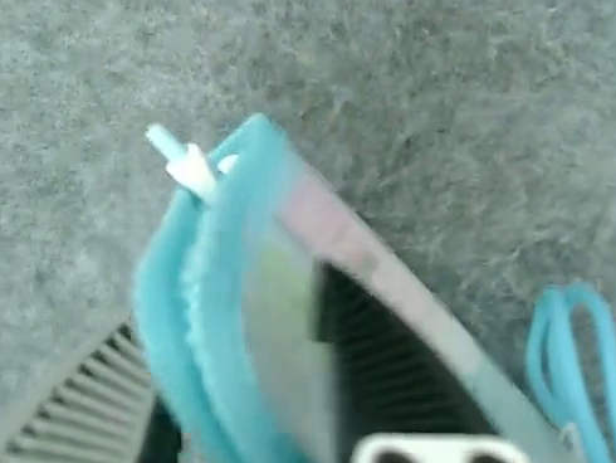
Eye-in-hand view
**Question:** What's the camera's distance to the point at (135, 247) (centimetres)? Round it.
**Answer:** about 20 centimetres

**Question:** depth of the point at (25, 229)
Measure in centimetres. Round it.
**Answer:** about 20 centimetres

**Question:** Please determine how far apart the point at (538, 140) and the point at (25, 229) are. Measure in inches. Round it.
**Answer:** about 7 inches

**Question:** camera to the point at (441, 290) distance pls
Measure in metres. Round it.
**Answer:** about 0.22 metres

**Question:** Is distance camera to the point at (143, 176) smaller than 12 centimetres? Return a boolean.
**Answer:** false

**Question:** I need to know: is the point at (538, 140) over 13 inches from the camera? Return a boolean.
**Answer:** false

